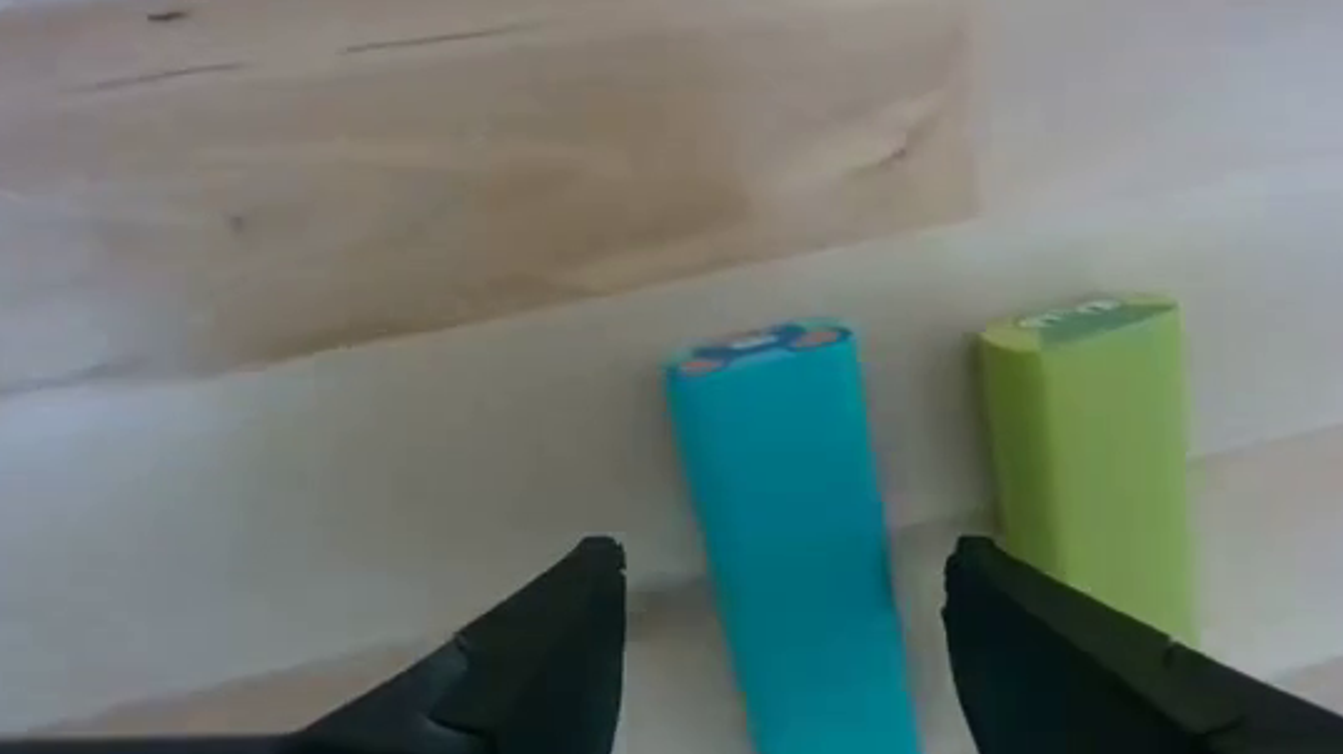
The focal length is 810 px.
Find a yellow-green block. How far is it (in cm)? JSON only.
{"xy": [1094, 460], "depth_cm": 11.2}
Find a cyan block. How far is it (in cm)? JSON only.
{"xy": [797, 572], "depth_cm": 10.7}
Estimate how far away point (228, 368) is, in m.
0.10
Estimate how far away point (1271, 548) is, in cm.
13.8
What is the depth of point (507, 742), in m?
0.06
